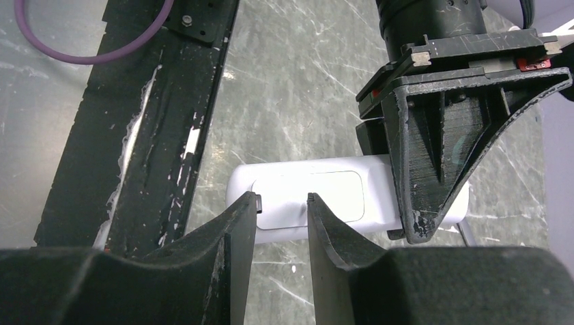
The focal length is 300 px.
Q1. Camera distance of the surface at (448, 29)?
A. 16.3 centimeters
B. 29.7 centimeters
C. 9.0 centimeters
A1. A.

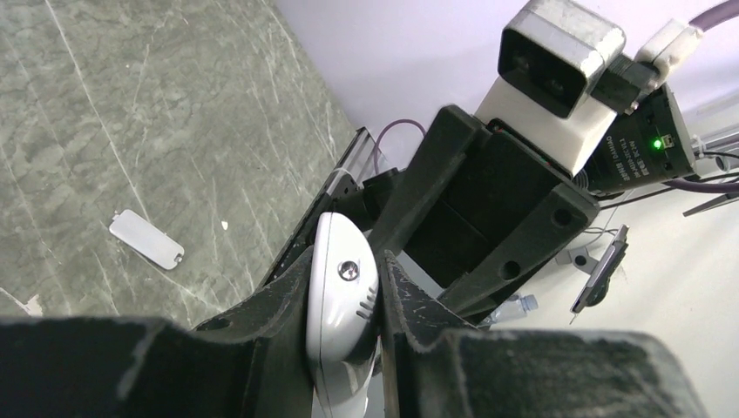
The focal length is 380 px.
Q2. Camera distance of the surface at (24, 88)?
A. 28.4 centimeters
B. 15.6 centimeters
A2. A.

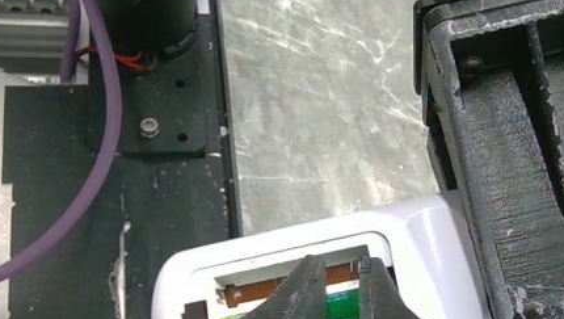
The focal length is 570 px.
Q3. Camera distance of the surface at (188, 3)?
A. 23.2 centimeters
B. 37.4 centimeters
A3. B.

